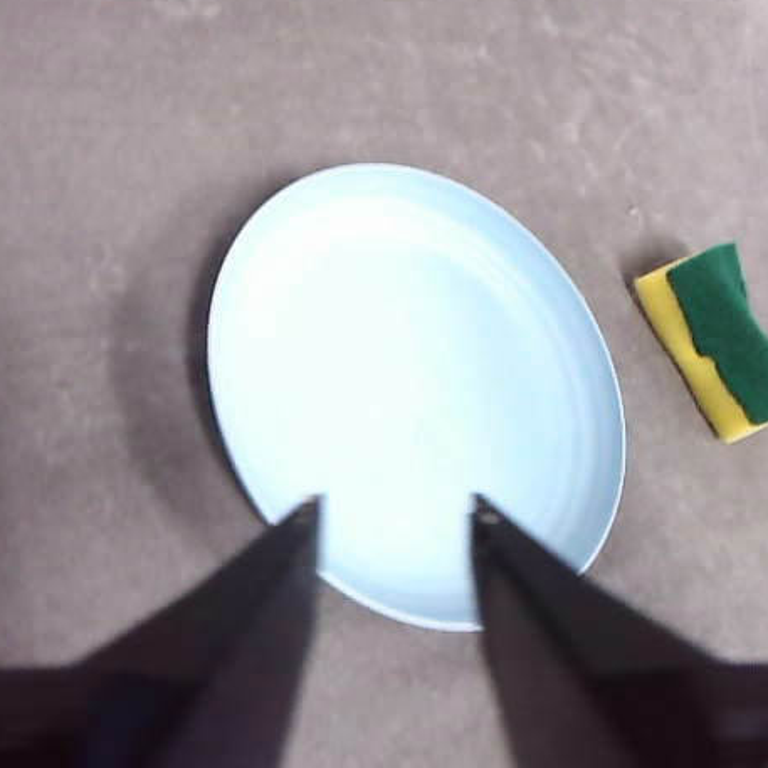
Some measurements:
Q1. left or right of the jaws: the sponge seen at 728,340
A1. With the gripper as reference, the sponge seen at 728,340 sits to the right.

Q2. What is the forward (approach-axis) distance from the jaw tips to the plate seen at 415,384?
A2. Ignoring sideways offset, the plate seen at 415,384 is ahead of the fingertips along the gripper's pointing direction by 20.9 cm.

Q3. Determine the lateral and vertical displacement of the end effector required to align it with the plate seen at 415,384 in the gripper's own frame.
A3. The sideways and vertical offset from the gripper's axis to the plate seen at 415,384 is 0.8 cm right and 5.5 cm down.

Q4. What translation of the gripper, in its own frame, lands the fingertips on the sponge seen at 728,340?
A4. The TCP reaches the sponge seen at 728,340 after a tool-frame translation of 17.1 cm right, 5.5 cm down and 27.1 cm forward.

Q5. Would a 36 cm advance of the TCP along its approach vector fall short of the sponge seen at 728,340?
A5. No

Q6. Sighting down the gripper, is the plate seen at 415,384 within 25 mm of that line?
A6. No

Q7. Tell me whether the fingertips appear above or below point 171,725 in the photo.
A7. The fingertips appear above point 171,725 in the photo.

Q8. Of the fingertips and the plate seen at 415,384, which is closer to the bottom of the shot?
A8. The fingertips are nearer the bottom of the shot than the plate seen at 415,384.

